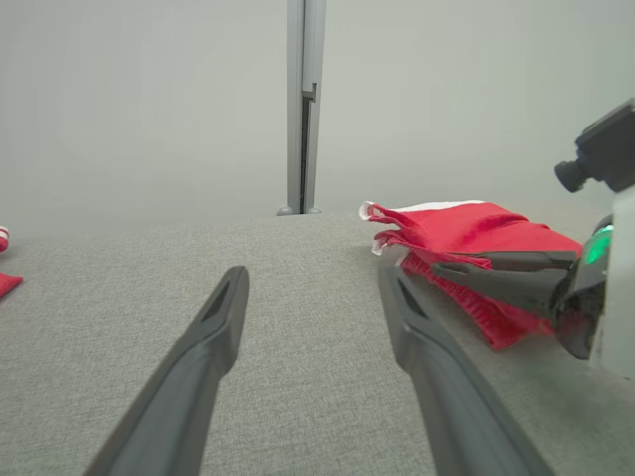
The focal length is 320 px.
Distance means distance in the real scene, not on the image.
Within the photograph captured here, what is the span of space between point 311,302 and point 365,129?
537mm

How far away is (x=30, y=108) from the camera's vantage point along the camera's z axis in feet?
1.83

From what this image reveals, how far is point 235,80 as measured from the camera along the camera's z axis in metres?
0.62

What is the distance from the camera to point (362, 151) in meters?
0.73

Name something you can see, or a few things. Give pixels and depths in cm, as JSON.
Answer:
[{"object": "garment", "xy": [467, 229], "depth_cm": 28.9}]

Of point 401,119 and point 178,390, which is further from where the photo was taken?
point 401,119

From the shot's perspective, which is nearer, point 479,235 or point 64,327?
point 64,327

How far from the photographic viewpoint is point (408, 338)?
0.08 m

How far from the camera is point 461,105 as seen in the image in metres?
0.72

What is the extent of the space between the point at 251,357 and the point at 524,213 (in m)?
0.47

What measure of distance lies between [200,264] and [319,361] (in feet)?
0.53

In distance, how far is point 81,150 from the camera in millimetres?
610

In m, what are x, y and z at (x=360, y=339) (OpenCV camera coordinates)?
(0.032, 0.075, 0.234)

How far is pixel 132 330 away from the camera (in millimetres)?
233

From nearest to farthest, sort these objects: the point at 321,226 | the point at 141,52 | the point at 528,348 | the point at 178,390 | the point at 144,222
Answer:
the point at 178,390
the point at 528,348
the point at 321,226
the point at 141,52
the point at 144,222

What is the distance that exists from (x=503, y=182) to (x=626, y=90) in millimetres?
361

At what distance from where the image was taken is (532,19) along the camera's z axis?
65.6 cm

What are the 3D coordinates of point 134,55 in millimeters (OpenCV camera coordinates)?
(-316, -317, 561)
